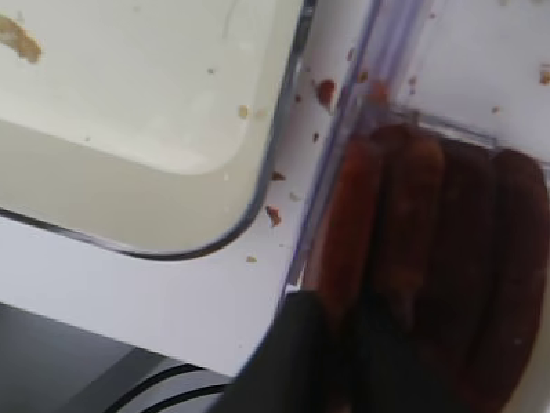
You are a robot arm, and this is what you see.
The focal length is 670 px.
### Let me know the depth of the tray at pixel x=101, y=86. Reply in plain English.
Measured from the camera, the tray at pixel x=101, y=86 is 17.5cm away.

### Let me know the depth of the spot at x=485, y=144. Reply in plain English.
Measured from the camera, the spot at x=485, y=144 is 16.0cm away.

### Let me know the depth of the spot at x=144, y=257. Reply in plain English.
Measured from the camera, the spot at x=144, y=257 is 17.0cm away.

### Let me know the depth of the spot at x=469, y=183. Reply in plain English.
Measured from the camera, the spot at x=469, y=183 is 12.5cm away.

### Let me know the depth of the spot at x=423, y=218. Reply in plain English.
Measured from the camera, the spot at x=423, y=218 is 12.0cm away.

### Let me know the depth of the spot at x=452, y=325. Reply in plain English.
Measured from the camera, the spot at x=452, y=325 is 12.0cm away.

